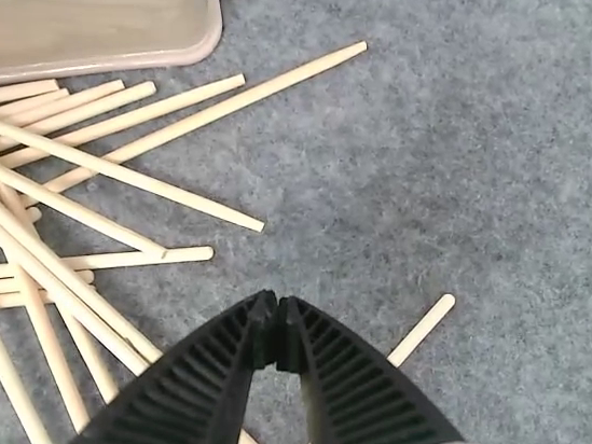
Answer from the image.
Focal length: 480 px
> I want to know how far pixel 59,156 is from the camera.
20.0 centimetres.
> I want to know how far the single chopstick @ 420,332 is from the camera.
19.9 centimetres.
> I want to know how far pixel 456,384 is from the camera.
19.9 centimetres.
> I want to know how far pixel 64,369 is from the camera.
18.9 centimetres.
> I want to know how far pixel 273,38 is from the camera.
21.8 centimetres.
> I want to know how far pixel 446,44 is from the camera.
22.1 centimetres.
